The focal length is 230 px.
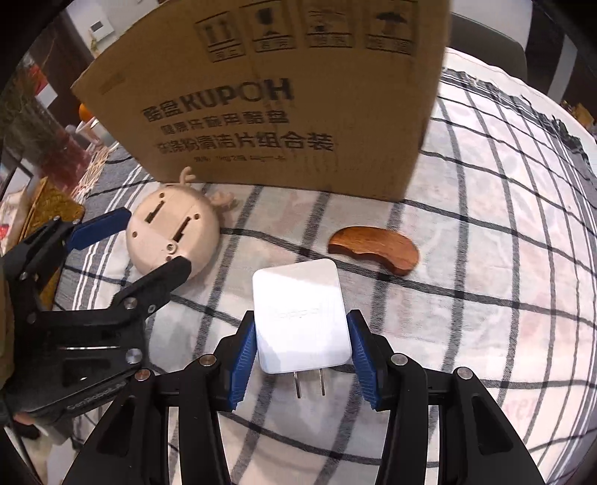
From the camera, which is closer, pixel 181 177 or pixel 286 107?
pixel 286 107

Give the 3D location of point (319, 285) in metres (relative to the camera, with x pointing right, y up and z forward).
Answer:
(0.009, -0.014, 0.112)

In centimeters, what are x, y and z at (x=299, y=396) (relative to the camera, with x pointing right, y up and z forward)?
(-0.2, -7.7, 11.1)

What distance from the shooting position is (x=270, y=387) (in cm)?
12.0

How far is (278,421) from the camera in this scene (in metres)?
0.112

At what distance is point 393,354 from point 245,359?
0.197 feet

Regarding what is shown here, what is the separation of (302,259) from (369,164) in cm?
7.1

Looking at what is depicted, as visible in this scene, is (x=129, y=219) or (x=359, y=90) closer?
(x=359, y=90)

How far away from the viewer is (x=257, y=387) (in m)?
0.121

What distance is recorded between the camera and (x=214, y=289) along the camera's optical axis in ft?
0.487

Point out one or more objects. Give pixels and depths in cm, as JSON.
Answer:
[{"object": "checked cloth", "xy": [485, 298], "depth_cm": 11.5}, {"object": "box", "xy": [269, 97], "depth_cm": 8.7}]

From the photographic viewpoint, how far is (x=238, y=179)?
0.552ft

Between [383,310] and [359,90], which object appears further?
[383,310]

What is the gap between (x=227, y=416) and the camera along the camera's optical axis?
0.381ft

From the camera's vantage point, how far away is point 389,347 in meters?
0.086

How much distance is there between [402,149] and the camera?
0.098 meters

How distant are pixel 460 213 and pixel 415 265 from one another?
0.216 ft
